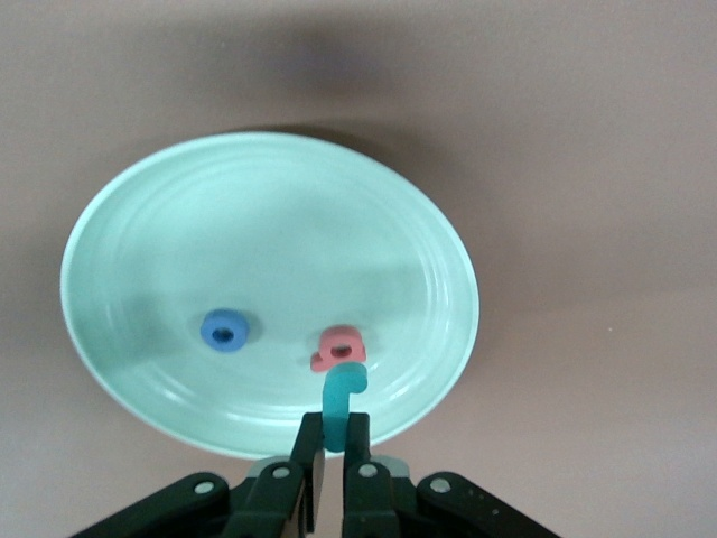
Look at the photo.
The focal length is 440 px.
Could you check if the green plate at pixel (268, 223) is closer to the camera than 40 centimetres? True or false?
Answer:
True.
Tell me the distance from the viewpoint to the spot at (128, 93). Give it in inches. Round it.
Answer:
7 inches.
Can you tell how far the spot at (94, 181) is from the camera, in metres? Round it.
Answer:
0.20 metres.
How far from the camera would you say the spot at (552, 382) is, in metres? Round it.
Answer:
0.28 metres.
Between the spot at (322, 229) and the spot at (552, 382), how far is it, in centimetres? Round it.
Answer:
18 centimetres.
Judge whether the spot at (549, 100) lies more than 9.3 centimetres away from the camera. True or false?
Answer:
True.
